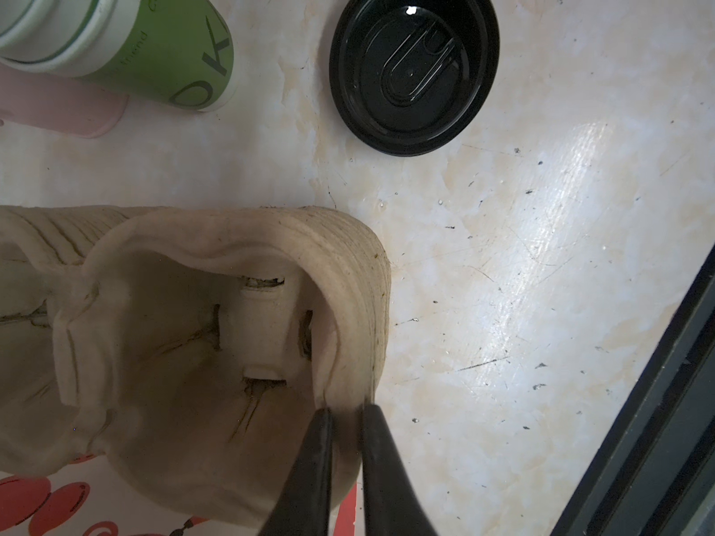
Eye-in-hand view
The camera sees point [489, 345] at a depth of 21.8 centimetres.
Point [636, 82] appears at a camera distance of 17.8 centimetres.
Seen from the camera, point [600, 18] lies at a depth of 17.5 centimetres.
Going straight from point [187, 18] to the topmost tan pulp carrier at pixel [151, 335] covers 15.0 centimetres.
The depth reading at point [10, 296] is 13.5 centimetres.
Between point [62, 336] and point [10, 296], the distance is 8.0 centimetres.
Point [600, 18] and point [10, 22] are 27.7 centimetres apart.
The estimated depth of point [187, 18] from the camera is 14.7 centimetres.
